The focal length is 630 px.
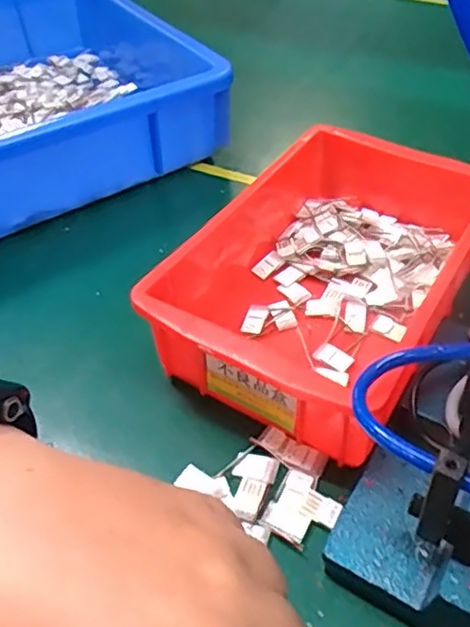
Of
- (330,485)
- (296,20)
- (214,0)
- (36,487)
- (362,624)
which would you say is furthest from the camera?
(214,0)

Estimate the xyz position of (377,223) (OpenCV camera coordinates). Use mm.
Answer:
(96, -61, 410)

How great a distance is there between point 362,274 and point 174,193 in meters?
0.16

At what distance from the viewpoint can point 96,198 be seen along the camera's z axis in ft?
1.48

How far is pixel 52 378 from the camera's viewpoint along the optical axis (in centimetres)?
34.4

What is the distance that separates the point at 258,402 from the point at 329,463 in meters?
0.04

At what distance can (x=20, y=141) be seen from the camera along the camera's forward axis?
0.37m

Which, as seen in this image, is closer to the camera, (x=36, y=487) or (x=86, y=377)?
(x=36, y=487)

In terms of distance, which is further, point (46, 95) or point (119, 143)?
point (46, 95)

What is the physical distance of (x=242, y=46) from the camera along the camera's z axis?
0.61 meters

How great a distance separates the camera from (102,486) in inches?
7.68

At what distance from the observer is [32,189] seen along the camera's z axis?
410 mm

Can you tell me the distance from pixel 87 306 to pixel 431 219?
22.8cm

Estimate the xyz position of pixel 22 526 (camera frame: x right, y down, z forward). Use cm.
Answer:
(-5.2, 5.2, 16.9)

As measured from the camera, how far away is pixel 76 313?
38.3cm

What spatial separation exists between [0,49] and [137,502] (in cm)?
57.5

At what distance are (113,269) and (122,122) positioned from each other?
97 millimetres

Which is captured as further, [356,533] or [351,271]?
[351,271]

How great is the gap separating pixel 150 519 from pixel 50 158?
274mm

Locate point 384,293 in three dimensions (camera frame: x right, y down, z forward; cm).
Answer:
(9.0, -1.2, 36.9)

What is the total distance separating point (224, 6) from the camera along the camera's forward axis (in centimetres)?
73.1

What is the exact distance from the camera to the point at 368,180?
0.42m

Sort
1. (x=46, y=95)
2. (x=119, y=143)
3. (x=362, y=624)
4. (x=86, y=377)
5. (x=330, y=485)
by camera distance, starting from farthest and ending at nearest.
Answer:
1. (x=46, y=95)
2. (x=119, y=143)
3. (x=86, y=377)
4. (x=330, y=485)
5. (x=362, y=624)
